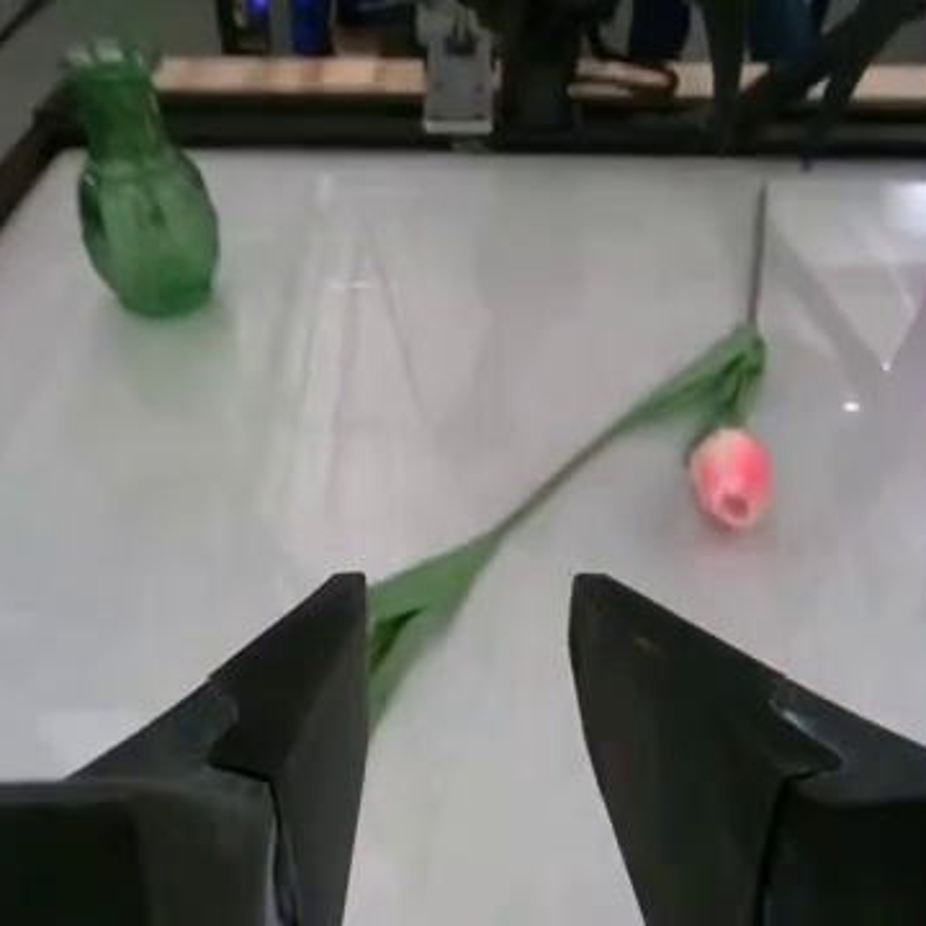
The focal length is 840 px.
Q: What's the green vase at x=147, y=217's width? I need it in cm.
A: Best guess: 6.1 cm.
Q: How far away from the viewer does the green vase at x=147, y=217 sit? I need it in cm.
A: 43.5 cm from the camera.
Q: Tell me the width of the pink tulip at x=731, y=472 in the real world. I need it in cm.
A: Something like 3.1 cm.
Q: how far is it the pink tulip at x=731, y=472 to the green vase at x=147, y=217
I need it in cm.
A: Best guess: 31.3 cm.
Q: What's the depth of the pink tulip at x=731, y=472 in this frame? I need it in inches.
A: The pink tulip at x=731, y=472 sits about 13.6 in away.
